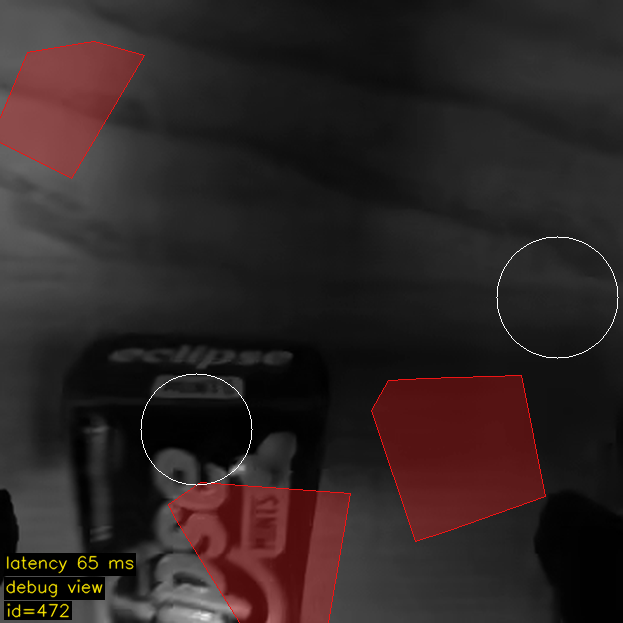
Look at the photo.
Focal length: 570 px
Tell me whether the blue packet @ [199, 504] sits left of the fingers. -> Yes.
